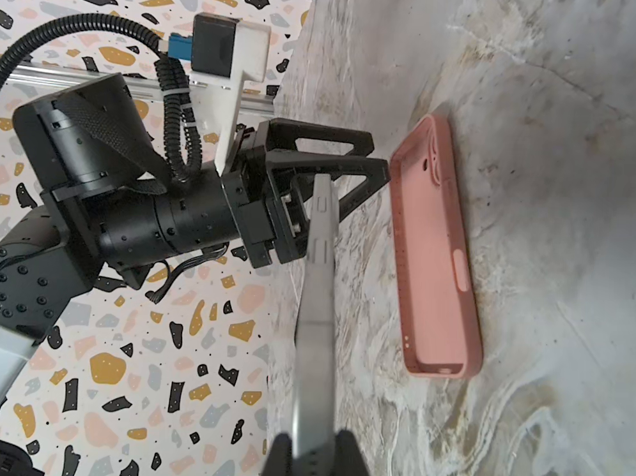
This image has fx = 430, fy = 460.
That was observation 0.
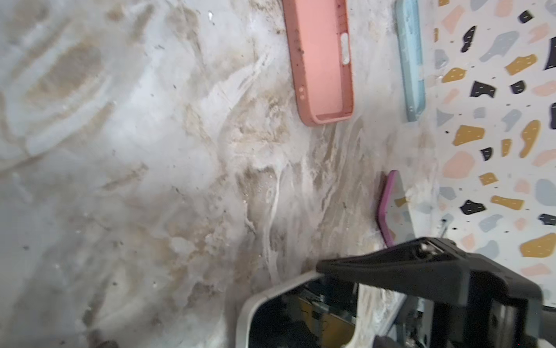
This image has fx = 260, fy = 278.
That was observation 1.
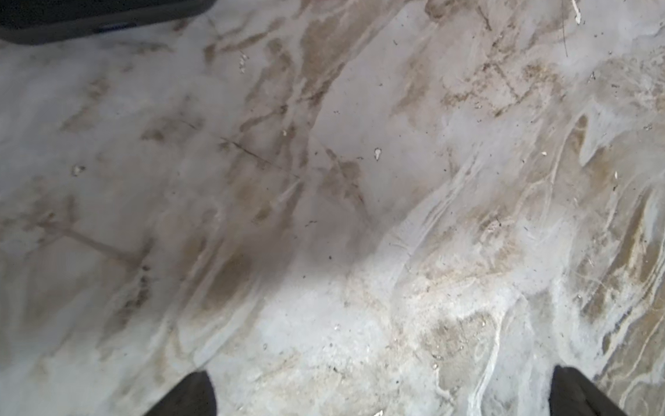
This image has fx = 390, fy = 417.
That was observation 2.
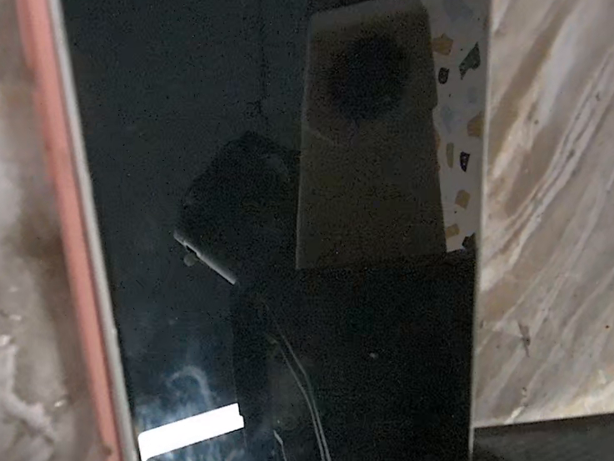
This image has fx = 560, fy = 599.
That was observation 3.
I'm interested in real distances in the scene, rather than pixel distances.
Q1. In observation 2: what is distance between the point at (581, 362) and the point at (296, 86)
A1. 17.4 cm

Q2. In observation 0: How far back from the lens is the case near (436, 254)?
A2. 27.4 cm

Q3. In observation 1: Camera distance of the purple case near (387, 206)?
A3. 30.4 cm

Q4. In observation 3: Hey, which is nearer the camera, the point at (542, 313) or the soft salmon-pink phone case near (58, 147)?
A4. the soft salmon-pink phone case near (58, 147)

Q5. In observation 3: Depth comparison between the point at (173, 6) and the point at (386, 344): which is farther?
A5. the point at (386, 344)

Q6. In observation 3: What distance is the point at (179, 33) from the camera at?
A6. 8.1 cm

